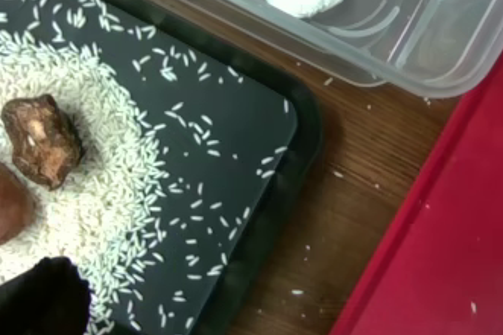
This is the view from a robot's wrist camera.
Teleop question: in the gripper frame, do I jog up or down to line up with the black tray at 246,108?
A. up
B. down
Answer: B
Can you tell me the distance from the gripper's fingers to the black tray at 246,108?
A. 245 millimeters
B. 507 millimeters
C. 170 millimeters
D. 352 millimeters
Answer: C
